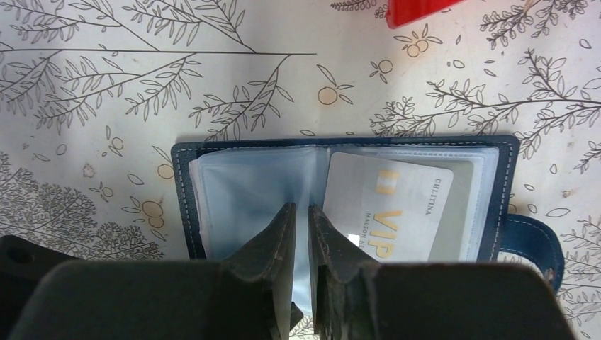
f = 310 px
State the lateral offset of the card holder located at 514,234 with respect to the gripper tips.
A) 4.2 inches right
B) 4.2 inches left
A)
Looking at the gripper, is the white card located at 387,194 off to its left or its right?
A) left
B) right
B)
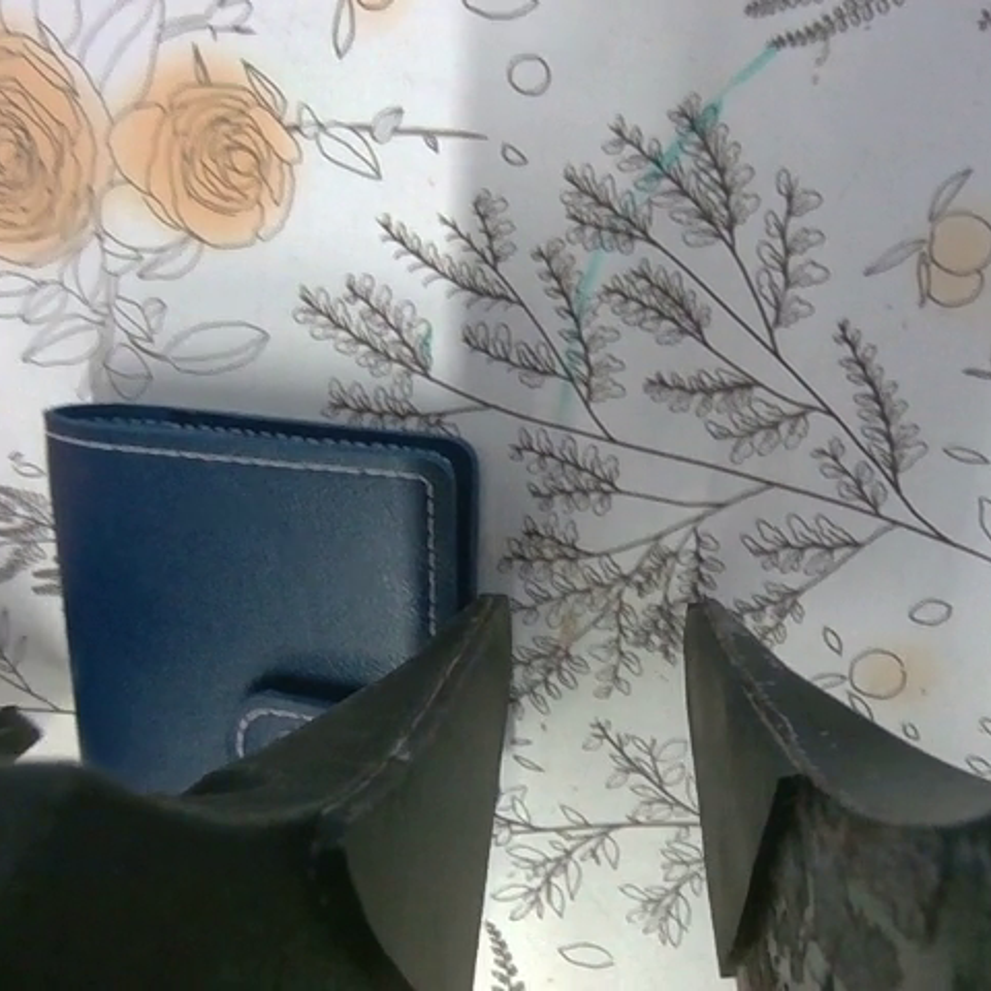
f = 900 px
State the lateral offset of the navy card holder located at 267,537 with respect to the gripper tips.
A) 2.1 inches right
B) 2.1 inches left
B)
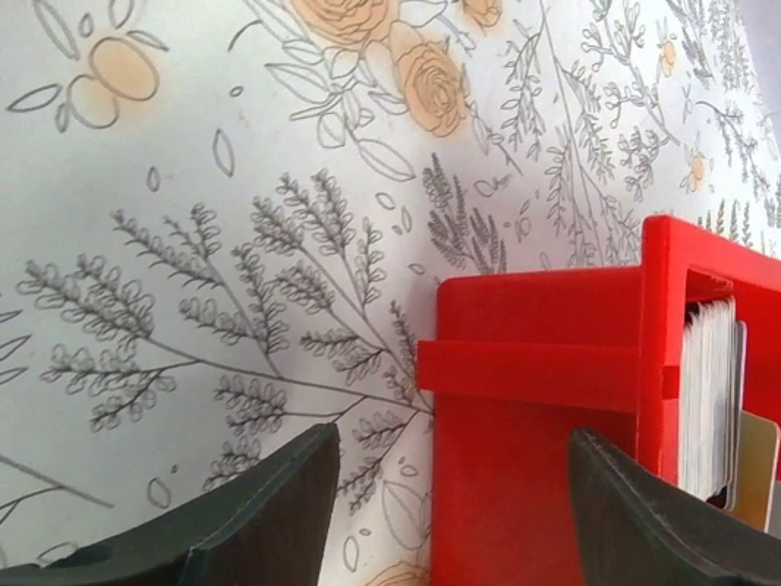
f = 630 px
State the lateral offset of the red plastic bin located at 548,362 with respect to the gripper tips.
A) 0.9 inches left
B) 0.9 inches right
B)
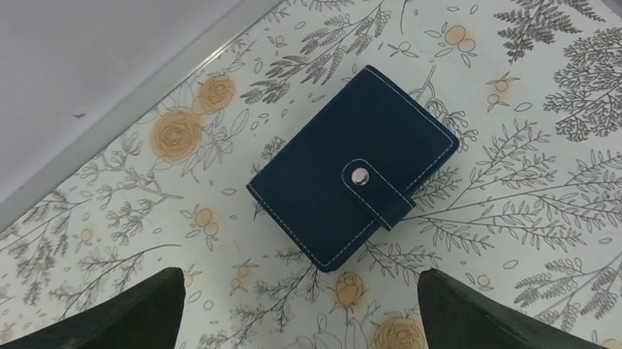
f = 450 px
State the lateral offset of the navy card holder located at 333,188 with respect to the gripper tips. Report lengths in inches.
0.7 inches right
